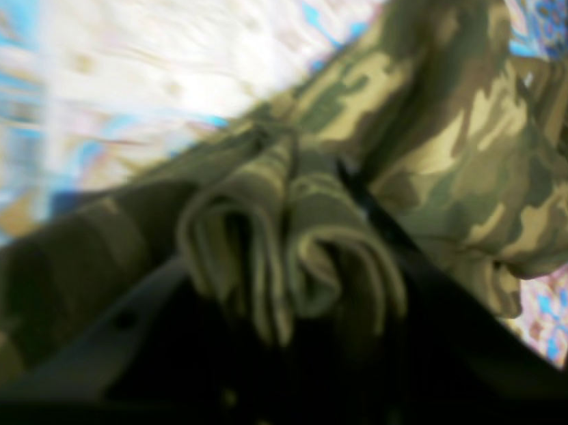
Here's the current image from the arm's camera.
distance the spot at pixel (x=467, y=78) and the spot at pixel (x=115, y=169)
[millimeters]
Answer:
Approximately 144 millimeters.
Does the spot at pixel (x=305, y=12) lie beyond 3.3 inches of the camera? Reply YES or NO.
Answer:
YES.
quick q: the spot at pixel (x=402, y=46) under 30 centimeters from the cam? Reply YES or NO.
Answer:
YES.
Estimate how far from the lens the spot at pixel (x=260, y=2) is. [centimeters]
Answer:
Approximately 15.6 centimeters.
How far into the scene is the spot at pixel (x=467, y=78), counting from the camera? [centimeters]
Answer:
Approximately 15.3 centimeters.
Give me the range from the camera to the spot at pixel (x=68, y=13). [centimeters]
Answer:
Approximately 12.3 centimeters.
